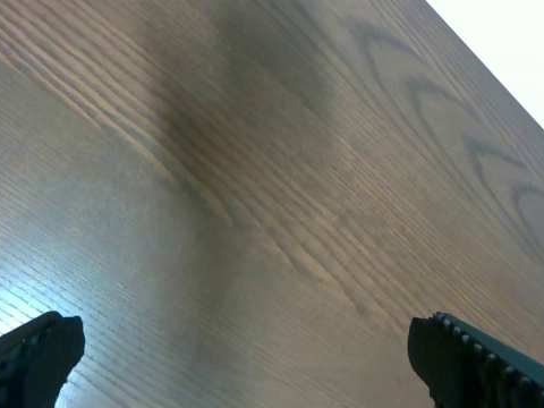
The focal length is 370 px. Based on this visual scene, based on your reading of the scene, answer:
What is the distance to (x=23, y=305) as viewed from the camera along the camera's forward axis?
272mm

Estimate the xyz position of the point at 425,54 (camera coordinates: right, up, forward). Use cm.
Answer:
(18.0, 17.5, 44.3)

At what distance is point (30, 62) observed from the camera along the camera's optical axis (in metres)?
0.280

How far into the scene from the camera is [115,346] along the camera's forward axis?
0.297 meters

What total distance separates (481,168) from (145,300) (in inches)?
16.57

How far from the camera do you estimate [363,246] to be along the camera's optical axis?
397mm

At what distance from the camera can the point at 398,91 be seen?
0.425m

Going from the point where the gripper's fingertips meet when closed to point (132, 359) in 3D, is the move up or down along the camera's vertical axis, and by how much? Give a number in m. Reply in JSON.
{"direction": "down", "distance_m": 0.098}

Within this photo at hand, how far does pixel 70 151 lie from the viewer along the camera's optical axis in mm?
289

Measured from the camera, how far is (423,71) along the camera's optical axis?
0.440m

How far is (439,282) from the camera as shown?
437 mm

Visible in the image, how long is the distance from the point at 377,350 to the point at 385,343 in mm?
12

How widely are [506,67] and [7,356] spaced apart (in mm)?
567

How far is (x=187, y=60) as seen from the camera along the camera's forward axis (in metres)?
0.330

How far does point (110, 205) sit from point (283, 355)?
213 millimetres

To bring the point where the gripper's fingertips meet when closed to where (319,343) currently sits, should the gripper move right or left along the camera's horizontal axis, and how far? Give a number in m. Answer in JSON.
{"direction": "right", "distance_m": 0.054}

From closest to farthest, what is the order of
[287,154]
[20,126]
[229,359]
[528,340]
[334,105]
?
1. [20,126]
2. [229,359]
3. [287,154]
4. [334,105]
5. [528,340]

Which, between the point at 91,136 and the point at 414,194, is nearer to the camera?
the point at 91,136

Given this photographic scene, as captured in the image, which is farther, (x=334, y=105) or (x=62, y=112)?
(x=334, y=105)

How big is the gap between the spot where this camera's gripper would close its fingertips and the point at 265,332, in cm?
27.0

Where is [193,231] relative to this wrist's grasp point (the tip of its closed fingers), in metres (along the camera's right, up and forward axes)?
(-0.064, 0.009, 0.231)

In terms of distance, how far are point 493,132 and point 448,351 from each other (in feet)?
1.569

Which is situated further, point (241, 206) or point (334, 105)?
point (334, 105)

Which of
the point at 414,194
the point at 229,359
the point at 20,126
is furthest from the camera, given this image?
the point at 414,194

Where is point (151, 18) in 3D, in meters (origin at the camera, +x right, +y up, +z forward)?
(-0.107, 0.165, 0.319)

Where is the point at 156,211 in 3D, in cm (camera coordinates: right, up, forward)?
(-10.0, -0.6, 31.4)
